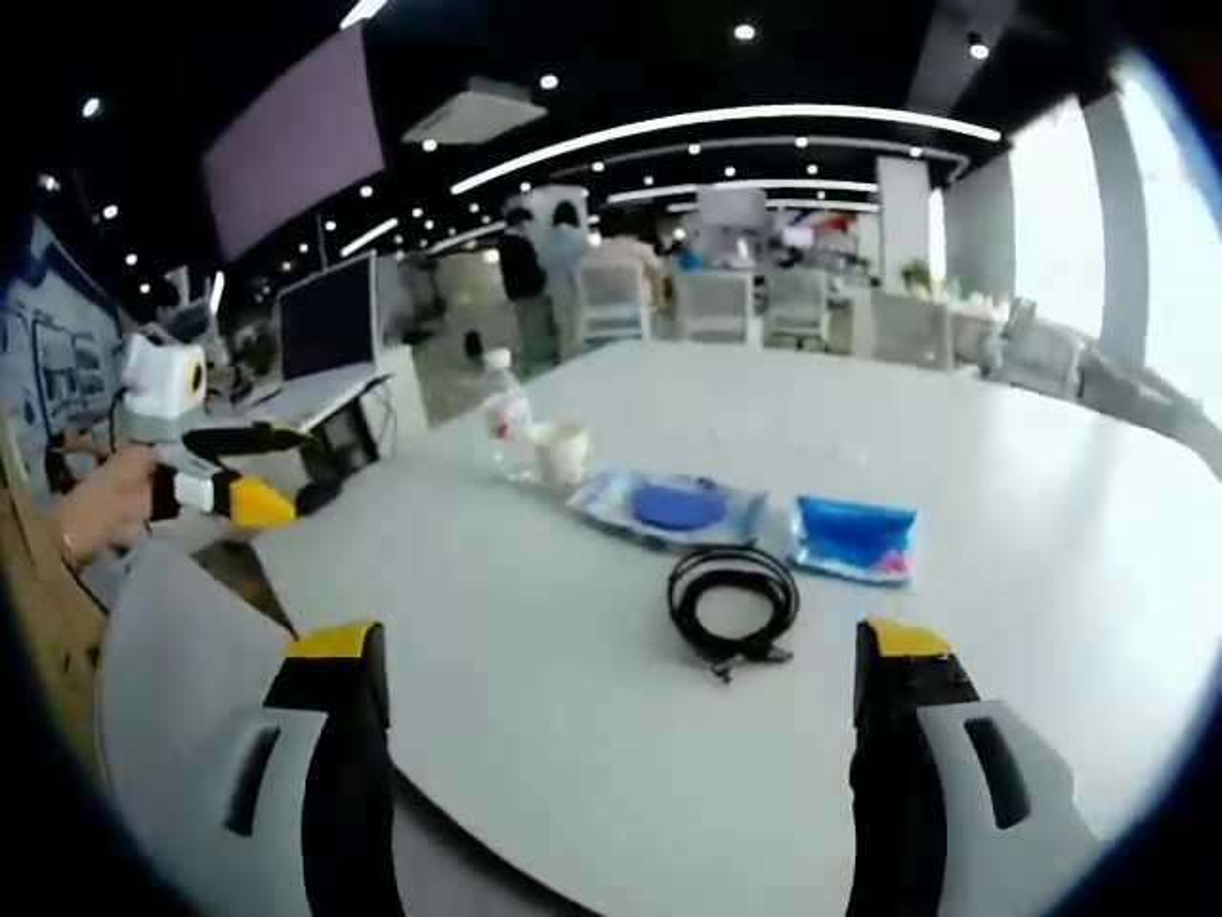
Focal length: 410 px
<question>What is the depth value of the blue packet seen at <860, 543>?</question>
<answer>Approximately 33.9 cm.</answer>
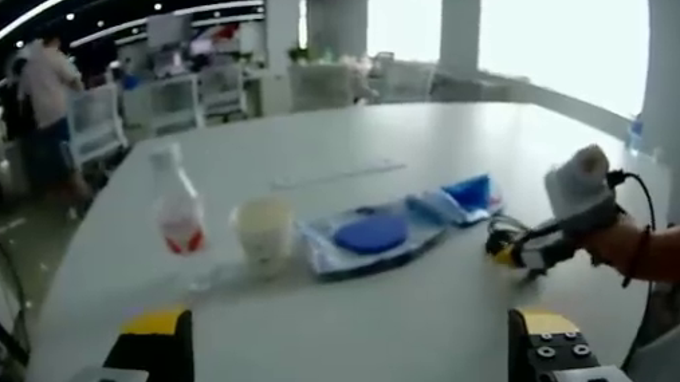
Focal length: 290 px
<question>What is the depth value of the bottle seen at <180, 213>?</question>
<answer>Approximately 25.2 cm.</answer>
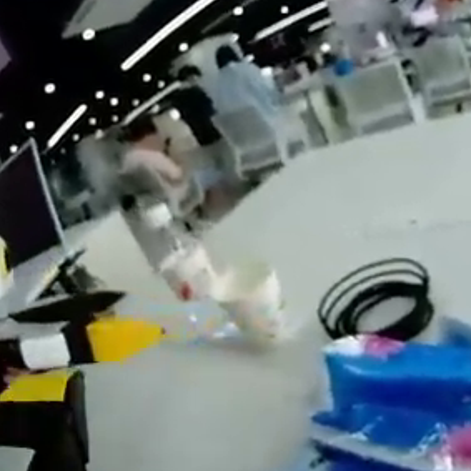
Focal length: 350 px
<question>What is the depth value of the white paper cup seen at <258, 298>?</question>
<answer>Approximately 33.5 cm.</answer>
